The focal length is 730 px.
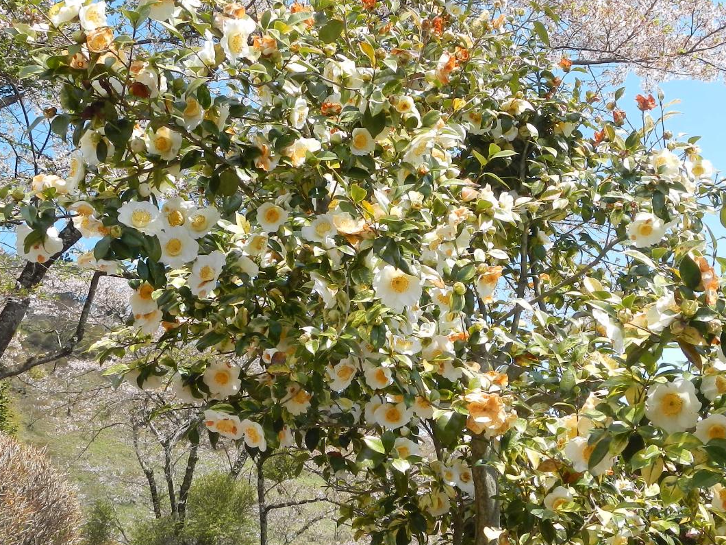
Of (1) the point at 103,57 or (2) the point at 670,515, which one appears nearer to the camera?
(1) the point at 103,57

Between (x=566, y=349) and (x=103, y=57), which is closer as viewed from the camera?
(x=103, y=57)

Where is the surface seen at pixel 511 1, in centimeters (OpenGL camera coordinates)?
(112, 203, -542)

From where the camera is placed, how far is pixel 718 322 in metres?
1.22

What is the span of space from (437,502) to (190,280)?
98 cm

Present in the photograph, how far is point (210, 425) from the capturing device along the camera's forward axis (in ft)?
6.44

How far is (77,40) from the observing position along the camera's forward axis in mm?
1587

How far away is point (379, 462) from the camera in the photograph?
1.93m

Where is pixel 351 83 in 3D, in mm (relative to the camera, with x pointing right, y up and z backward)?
(-26, 475, -1836)

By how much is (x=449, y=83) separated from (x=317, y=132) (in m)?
0.83

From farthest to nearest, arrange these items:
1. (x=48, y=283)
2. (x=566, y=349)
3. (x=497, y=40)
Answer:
(x=48, y=283) → (x=497, y=40) → (x=566, y=349)

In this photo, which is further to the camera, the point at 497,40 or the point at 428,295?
the point at 497,40

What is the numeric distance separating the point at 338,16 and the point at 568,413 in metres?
1.28

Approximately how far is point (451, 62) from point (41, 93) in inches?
203

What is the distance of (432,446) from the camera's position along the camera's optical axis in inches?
102

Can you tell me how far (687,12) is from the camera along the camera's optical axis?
20.3 feet

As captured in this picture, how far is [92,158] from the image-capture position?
165cm

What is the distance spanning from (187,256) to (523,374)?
47.1 inches

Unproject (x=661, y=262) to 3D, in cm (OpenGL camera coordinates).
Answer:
(95, 3, -227)

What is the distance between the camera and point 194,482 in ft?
46.4

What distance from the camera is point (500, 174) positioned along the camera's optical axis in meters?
2.97

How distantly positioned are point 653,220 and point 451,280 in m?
0.58

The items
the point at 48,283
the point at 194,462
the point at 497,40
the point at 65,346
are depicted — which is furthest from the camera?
the point at 194,462
